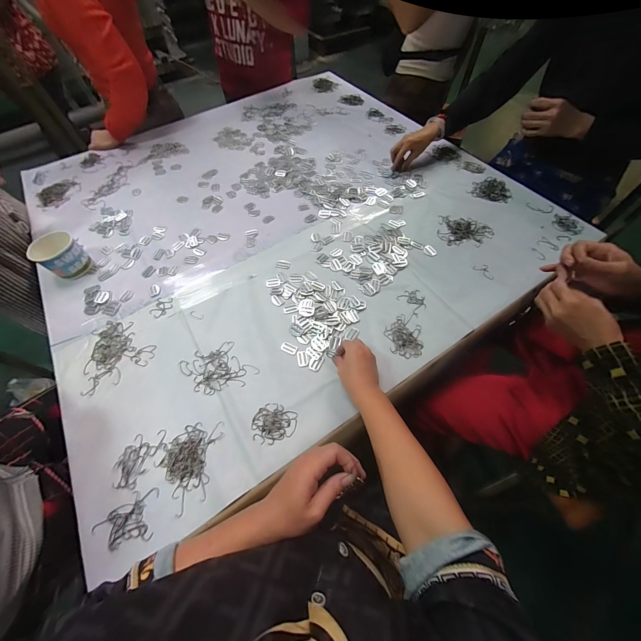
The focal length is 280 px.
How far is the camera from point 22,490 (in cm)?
50.9

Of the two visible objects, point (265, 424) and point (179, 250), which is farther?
point (179, 250)

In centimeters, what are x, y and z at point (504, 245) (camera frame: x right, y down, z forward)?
(44.9, -18.2, 67.6)

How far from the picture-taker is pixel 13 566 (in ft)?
1.434

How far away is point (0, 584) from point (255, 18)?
1630 millimetres

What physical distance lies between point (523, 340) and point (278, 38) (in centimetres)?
141.8

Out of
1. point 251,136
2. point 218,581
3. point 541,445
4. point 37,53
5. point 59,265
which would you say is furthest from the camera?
point 37,53

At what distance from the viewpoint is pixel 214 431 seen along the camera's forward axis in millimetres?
486

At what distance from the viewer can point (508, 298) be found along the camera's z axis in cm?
59.5

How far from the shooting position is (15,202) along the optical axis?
2.728 ft

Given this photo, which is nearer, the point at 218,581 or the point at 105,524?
the point at 218,581

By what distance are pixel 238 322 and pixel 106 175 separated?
0.787m

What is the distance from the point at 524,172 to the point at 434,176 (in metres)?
0.340

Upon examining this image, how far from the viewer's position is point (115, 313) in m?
0.623

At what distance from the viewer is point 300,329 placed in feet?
1.909

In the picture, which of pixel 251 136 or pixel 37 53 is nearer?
pixel 251 136

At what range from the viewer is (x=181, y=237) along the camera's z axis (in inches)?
29.39

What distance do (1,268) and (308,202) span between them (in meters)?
0.858

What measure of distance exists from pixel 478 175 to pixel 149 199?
99.3cm

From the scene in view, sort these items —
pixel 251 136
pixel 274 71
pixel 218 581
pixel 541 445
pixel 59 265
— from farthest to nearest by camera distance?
pixel 274 71
pixel 251 136
pixel 59 265
pixel 541 445
pixel 218 581

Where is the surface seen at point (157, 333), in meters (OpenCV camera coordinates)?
(-0.348, 0.028, 0.594)

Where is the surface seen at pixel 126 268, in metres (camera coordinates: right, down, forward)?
(-0.486, -0.131, 0.697)

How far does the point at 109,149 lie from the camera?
1.000m
